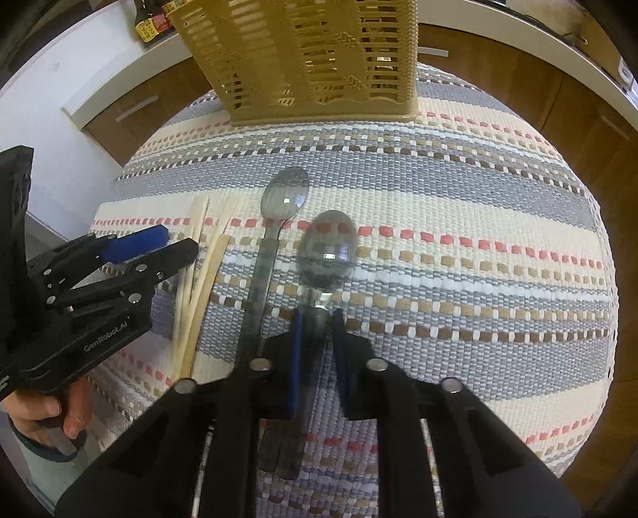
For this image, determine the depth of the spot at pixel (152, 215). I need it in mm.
199
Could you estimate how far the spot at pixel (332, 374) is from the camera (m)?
0.123
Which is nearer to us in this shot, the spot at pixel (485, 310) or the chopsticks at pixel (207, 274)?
spot at pixel (485, 310)
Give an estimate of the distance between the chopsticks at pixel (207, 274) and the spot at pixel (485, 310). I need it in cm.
17.9
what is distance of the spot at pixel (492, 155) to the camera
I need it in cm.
14.9
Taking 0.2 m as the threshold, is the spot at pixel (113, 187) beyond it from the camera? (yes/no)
Yes.
